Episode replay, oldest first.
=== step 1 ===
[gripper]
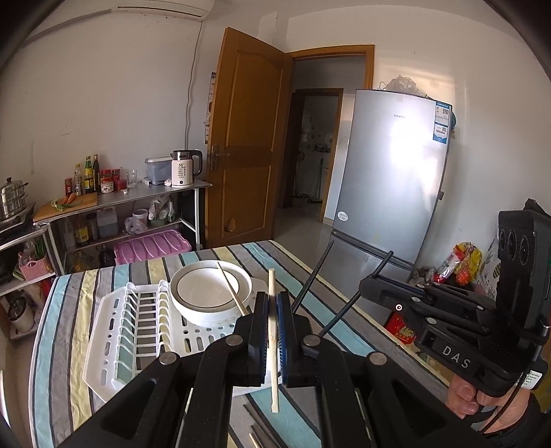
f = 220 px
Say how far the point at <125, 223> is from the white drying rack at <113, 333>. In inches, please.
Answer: 51.4
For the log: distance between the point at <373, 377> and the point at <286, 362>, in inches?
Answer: 1.3
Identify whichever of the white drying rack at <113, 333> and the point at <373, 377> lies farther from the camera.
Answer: white drying rack at <113, 333>
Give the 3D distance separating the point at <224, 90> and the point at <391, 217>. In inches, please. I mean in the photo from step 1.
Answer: 53.0
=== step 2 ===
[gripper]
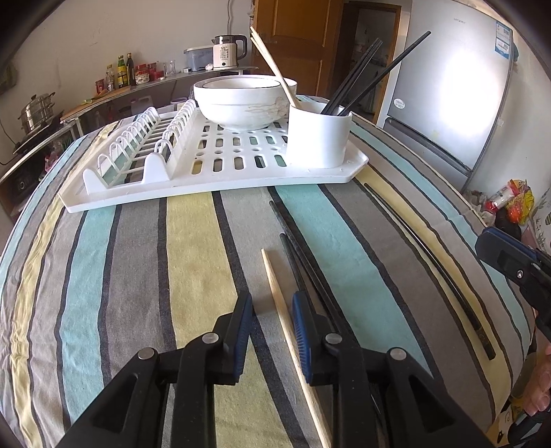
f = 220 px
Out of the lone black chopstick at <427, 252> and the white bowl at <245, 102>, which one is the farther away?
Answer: white bowl
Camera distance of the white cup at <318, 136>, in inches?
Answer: 7.8
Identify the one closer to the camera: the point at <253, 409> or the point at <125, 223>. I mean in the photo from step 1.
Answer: point at <253, 409>
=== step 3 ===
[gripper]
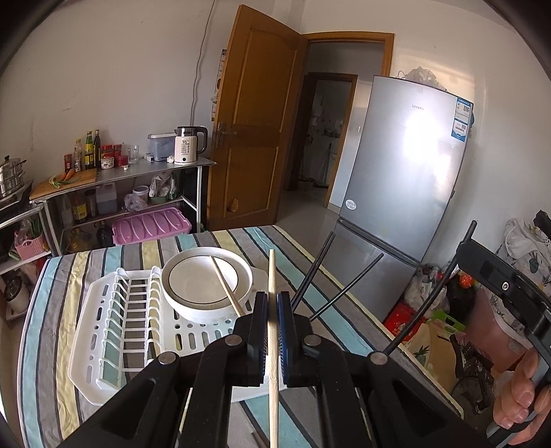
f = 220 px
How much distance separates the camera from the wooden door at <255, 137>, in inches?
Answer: 63.1
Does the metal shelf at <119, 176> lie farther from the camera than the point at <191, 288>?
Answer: Yes
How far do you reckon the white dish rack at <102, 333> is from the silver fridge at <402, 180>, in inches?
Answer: 42.8
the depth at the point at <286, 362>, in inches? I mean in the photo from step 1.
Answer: 2.6
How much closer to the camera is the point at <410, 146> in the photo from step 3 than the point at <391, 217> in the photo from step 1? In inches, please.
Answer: 6.1
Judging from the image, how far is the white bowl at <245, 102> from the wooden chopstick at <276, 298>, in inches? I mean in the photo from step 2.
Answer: 9.0
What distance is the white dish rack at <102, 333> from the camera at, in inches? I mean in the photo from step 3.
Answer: 9.3
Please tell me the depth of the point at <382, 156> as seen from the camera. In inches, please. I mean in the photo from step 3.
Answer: 33.5
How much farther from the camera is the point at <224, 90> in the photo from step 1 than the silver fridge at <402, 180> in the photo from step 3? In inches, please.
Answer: 19.2
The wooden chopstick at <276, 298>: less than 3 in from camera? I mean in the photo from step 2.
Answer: No
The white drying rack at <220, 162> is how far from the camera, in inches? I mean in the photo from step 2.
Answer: 9.1
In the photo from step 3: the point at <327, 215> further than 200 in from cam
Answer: No
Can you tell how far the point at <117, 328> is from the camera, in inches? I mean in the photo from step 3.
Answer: 10.3
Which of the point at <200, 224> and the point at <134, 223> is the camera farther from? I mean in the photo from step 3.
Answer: point at <200, 224>
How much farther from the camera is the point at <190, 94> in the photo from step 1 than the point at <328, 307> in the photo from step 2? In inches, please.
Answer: 52.0
